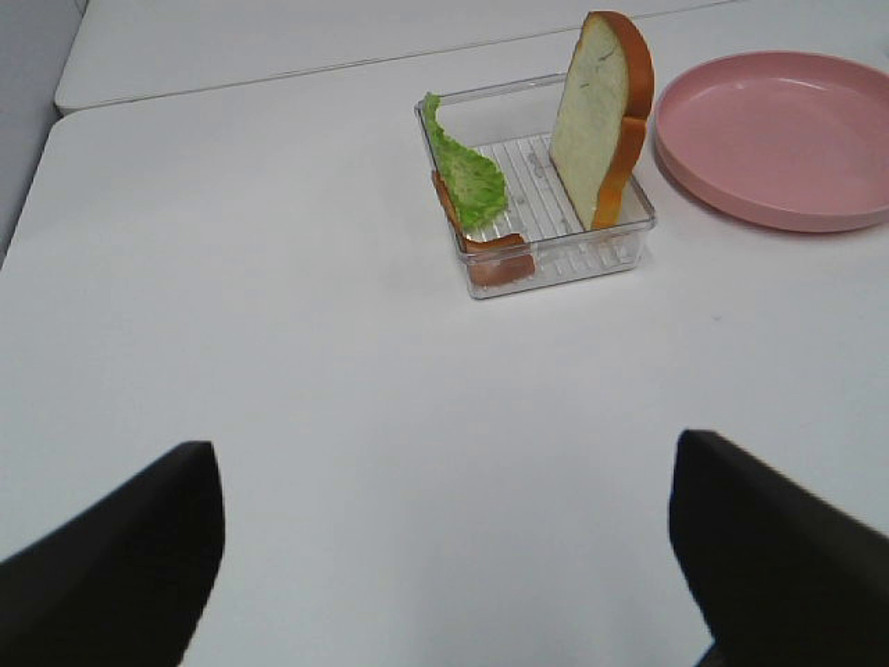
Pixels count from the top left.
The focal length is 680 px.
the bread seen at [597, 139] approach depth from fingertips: 379 mm.
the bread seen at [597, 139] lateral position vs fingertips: 113 mm to the right.
